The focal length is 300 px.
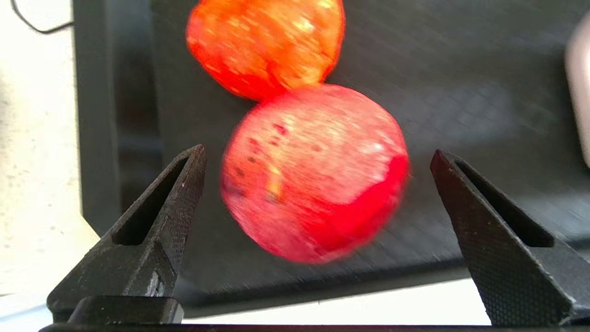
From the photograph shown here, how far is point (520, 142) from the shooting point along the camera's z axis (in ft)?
0.535

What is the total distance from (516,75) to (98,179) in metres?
0.247

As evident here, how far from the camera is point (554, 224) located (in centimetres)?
15.5

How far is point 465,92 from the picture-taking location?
0.171 meters

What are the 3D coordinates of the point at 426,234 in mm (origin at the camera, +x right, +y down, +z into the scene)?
(74, 40, 165)

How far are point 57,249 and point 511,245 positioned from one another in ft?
0.908

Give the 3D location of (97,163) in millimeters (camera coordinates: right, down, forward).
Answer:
(-115, 1, 177)

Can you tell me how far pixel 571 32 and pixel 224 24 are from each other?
0.189 m

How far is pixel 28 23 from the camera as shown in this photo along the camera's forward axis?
0.828 feet

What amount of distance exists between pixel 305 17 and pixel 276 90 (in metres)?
0.035

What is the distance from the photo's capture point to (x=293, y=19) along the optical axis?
0.132 metres

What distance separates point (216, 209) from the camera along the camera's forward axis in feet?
0.613

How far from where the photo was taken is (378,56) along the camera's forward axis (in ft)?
0.596

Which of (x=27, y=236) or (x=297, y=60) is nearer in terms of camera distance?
(x=297, y=60)

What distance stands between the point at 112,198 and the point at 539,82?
0.250 m

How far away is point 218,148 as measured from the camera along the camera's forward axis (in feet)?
0.631

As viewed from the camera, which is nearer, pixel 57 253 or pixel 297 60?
pixel 297 60

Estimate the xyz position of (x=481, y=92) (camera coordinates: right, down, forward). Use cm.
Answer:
(10.7, -4.0, 17.0)

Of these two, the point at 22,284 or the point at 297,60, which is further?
the point at 22,284

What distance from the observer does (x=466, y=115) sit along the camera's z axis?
16.9cm

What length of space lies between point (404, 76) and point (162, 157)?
6.35 inches
